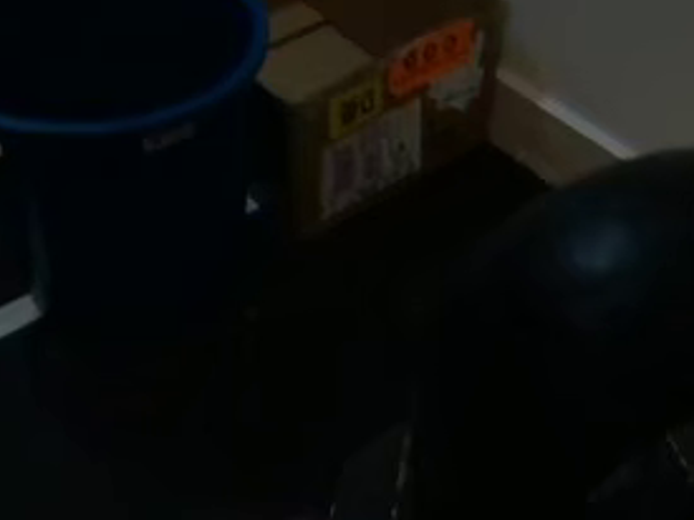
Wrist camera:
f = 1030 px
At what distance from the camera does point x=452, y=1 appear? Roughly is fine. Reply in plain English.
In camera coordinates, point x=452, y=1 has a depth of 1041 millimetres.
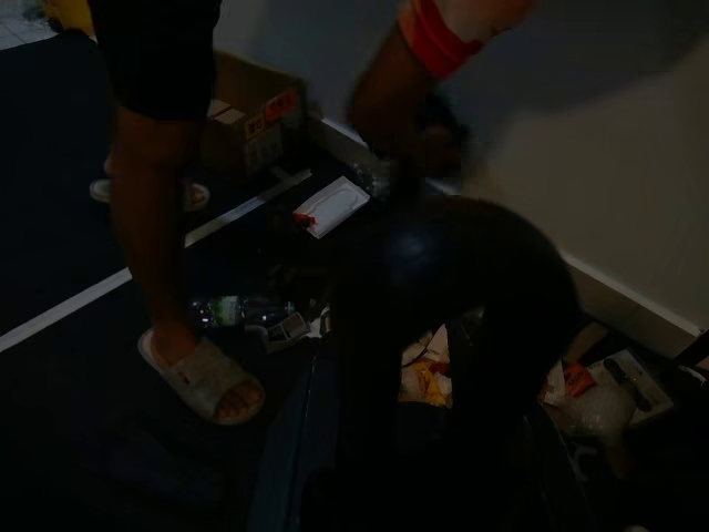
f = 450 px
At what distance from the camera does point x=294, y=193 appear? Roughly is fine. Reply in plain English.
In camera coordinates, point x=294, y=193 has a depth of 1078 millimetres.
